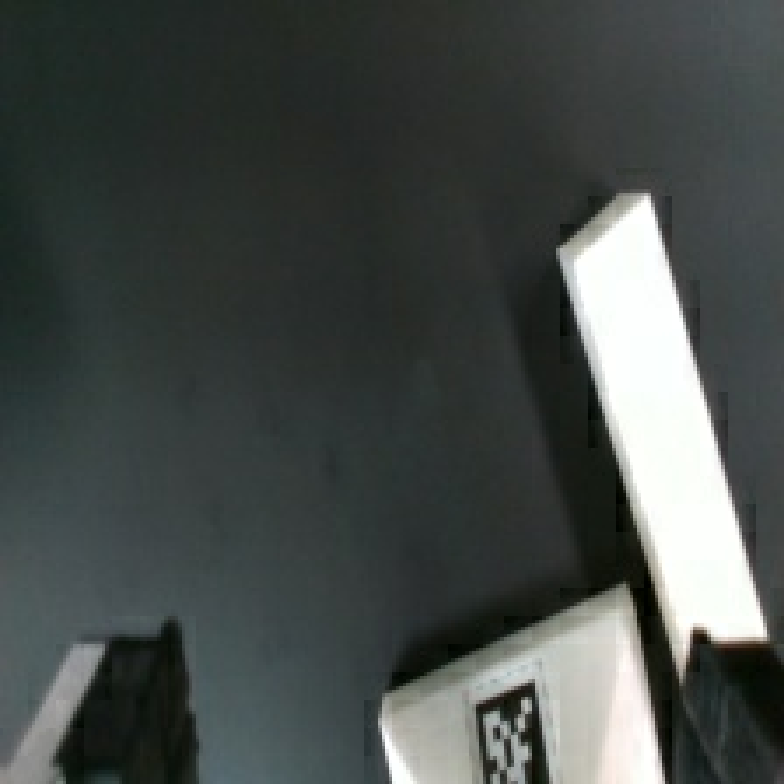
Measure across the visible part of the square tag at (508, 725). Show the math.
Physical size ≈ 2.4 cm
Edge pixels: (475, 729), (551, 721)
Size in pixels = √((551 - 475)² + (729 - 721)²) = 76 px
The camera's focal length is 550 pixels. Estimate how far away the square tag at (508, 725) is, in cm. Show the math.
Distance from the camera = focal length · physical size / size in pixels = 550 · 2.4 / 76 = 17.4 cm
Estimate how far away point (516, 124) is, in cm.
16.9
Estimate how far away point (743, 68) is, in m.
0.160
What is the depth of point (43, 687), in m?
0.213
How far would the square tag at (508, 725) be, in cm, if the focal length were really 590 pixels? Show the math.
Distance from the camera = focal length · physical size / size in pixels = 590 · 2.4 / 76 = 18.6 cm
